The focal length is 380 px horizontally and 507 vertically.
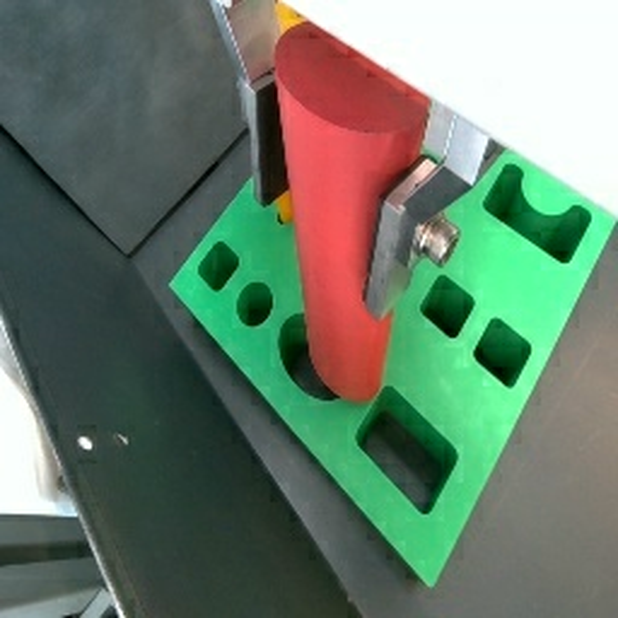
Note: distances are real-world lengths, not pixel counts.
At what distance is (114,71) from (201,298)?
185mm

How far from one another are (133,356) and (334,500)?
0.157 meters

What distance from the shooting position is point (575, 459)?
24.9cm

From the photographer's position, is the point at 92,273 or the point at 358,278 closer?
the point at 358,278

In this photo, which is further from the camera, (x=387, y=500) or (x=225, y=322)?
(x=225, y=322)

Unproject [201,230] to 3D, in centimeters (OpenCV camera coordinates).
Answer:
(-9.6, -5.8, 36.1)

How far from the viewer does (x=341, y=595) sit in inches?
9.56

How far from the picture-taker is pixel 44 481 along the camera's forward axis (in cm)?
31.1

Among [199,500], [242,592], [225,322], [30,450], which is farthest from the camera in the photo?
[30,450]

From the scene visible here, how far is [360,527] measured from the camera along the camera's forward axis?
25.9cm

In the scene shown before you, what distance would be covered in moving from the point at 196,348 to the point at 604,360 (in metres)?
0.310

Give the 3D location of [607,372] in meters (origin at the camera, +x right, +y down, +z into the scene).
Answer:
(0.215, 0.032, 0.264)

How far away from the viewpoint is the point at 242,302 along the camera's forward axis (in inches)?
11.10

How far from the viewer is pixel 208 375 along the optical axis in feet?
1.025

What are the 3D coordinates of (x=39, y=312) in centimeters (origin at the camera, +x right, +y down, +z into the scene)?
(-14.2, 0.0, 20.4)

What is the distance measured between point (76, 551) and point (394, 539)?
0.597ft

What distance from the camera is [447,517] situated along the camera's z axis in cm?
20.8

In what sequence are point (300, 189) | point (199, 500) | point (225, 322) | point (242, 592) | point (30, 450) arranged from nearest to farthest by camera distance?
point (300, 189), point (242, 592), point (199, 500), point (225, 322), point (30, 450)

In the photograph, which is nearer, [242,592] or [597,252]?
[242,592]

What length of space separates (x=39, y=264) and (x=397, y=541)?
247 mm

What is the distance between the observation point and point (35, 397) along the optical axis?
0.164 metres

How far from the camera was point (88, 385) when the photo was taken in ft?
0.644

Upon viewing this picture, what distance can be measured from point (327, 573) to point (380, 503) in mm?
64
